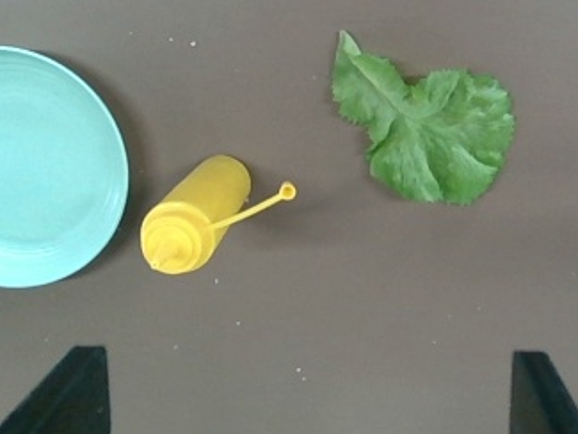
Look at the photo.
Q1. With left and right reversed by mistake, which of the green lettuce leaf located at (427,123) or the yellow squeeze bottle located at (194,219) would be picked as 'the one on the right'?
A1. the yellow squeeze bottle

Q2. From the camera's view, is it untrue that the yellow squeeze bottle located at (194,219) is not to the left of the green lettuce leaf located at (427,123)?
A2. yes

Q3. In a coordinate system for this image where y increases upward, would the yellow squeeze bottle located at (194,219) get a higher y value than the green lettuce leaf located at (427,123)?
A3. no

